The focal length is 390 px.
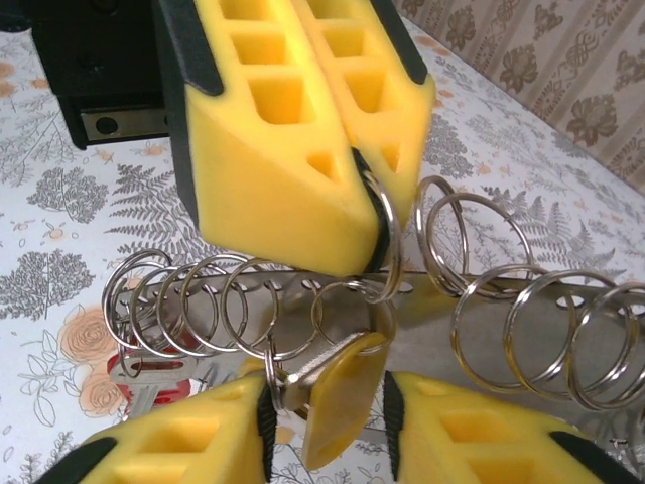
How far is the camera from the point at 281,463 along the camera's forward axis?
22.8cm

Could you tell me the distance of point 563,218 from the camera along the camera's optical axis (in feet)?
1.380

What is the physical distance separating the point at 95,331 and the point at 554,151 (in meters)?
0.544

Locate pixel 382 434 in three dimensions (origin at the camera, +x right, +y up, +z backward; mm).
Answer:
(36, -122, -248)

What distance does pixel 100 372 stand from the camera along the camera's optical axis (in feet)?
0.799

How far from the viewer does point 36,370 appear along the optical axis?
0.783 ft

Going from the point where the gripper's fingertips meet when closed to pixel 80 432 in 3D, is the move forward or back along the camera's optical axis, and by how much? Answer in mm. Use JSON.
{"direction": "forward", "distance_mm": 128}

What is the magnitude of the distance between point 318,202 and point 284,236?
0.011 metres

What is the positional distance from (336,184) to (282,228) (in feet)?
0.043

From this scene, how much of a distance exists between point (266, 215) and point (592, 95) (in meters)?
0.624

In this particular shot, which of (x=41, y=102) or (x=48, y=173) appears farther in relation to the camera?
(x=41, y=102)

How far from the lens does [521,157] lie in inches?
19.01

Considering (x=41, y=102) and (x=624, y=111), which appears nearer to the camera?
(x=41, y=102)

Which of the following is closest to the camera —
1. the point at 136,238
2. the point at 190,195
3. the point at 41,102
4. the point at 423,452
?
the point at 423,452

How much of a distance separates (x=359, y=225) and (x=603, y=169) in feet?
1.847

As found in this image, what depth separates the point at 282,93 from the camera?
7.1 cm

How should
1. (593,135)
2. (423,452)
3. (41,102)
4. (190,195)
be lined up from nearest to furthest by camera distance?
(423,452)
(190,195)
(41,102)
(593,135)

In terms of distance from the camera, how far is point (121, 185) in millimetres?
347

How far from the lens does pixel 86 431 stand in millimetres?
222

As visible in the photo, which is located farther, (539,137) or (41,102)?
(539,137)

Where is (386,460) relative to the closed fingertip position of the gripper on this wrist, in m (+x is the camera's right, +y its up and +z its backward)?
(0.036, -0.098, -0.145)

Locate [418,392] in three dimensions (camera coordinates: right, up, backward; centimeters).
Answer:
(1.9, -3.0, -7.9)

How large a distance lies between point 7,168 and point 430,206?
1.270 ft

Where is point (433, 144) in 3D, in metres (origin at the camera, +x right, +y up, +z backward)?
(0.129, 0.116, -0.469)

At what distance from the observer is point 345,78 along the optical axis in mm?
76

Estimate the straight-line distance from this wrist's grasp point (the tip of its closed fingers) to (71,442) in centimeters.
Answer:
20.5

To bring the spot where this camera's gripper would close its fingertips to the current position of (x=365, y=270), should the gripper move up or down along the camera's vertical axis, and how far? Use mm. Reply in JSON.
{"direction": "up", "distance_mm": 30}
